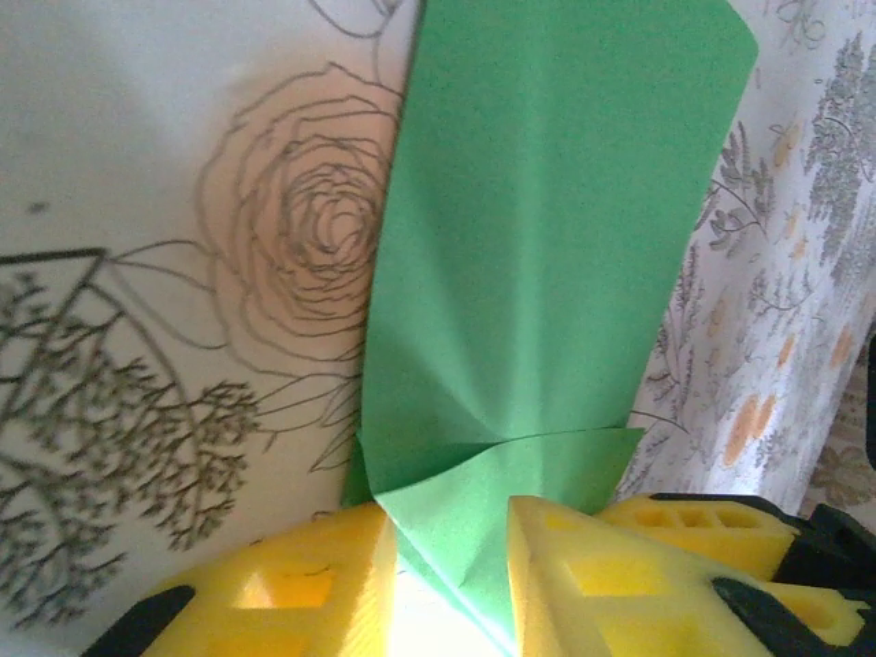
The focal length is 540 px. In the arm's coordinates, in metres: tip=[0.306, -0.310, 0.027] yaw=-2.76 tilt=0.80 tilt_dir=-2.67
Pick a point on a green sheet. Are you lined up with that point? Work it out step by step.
Green sheet: at (567, 122)
Where the gripper would land, going straight down: (426, 506)
Error right in the picture: about 0.037 m
Error up in the picture: about 0.065 m
Picture right, in the arm's axes = (cos(yaw), sin(yaw)) = (cos(-2.76), sin(-2.76)) = (-0.928, -0.372)
Picture up, in the arm's axes = (-sin(yaw), cos(yaw)) = (0.372, -0.928)
Move = error right * picture right + error up * picture up = 0.037 * (-0.928, -0.372) + 0.065 * (0.372, -0.928) = (-0.010, -0.074) m
Target = tip + move = (0.306, -0.310) + (-0.010, -0.074) = (0.296, -0.384) m
Distance to move = sqrt((-0.010)^2 + (-0.074)^2) = 0.075 m
Lined up (within 0.02 m)? 0.075 >= 0.02, so no
